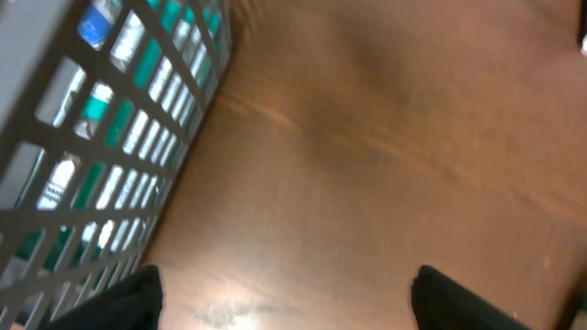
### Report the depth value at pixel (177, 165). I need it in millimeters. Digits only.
324

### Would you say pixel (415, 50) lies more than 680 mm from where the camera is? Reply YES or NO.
NO

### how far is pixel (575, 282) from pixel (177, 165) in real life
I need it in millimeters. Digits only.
431

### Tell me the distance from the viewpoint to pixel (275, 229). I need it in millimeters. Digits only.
348

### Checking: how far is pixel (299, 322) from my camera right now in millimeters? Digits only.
334

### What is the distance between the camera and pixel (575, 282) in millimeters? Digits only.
341

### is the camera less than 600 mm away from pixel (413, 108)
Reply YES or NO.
YES

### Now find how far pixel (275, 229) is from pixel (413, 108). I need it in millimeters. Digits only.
205

